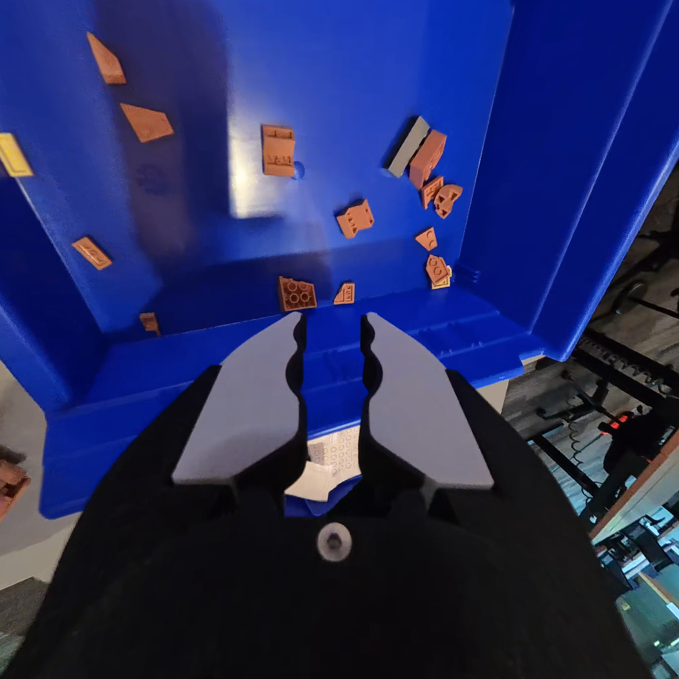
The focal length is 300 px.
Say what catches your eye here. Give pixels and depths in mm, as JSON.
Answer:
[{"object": "blue bin", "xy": [363, 58], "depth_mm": 153}, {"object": "studded wedge", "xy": [296, 294], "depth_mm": 207}]

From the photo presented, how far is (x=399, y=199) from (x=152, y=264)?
0.528 ft

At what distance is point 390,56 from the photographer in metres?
0.156

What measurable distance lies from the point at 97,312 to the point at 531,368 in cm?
231.9

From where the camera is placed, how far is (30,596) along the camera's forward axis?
1302 millimetres

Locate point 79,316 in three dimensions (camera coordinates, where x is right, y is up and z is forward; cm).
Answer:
(-14.4, 1.3, 16.1)

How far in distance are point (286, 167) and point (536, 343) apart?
18.9 centimetres

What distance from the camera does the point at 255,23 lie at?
0.432 ft

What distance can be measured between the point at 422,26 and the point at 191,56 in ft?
0.389

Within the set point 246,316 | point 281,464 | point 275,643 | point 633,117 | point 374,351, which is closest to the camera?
point 275,643

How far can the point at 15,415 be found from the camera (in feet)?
0.624

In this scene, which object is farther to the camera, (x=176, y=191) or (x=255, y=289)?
(x=255, y=289)

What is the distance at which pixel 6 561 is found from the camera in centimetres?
25.2

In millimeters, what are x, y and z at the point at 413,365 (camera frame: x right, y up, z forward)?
(24, -8, 98)

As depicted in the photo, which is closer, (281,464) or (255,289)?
(281,464)

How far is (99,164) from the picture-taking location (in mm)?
139

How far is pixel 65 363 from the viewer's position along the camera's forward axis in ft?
0.479

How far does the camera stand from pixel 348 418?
0.150 metres
